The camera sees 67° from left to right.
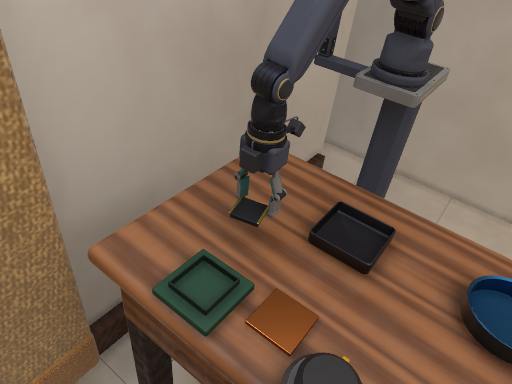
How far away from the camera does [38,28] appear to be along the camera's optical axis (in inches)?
29.69

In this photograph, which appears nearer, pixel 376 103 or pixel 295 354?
pixel 295 354

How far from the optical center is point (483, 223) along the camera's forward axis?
2.104 m

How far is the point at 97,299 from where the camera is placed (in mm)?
1265

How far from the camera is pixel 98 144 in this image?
992 millimetres

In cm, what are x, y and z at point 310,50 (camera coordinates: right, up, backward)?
(7.7, 20.0, -54.5)

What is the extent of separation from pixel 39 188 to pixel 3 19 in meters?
0.314

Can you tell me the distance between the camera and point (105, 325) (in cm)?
129.9

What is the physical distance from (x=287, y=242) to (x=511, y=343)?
396mm

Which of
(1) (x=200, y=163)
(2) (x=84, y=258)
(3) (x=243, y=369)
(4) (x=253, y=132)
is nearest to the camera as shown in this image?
(3) (x=243, y=369)

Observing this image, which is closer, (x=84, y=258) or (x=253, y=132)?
(x=253, y=132)

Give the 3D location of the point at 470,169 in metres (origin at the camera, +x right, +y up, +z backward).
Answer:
(1.183, 0.124, -2.128)

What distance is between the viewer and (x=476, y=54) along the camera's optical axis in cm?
186.9

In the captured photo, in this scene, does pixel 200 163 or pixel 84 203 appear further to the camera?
pixel 200 163

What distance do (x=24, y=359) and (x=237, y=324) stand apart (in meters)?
0.573

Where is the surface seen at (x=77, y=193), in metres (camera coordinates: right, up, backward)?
(-0.466, -0.004, -1.008)

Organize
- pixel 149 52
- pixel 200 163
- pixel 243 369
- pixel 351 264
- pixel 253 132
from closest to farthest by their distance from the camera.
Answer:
pixel 243 369 < pixel 253 132 < pixel 351 264 < pixel 149 52 < pixel 200 163

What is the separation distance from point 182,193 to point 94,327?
0.745m

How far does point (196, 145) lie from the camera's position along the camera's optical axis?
1323 millimetres

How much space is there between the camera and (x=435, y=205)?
2.190m

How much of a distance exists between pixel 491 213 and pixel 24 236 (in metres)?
2.274

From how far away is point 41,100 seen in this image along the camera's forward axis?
0.822 metres

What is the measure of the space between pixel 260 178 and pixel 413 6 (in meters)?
0.470
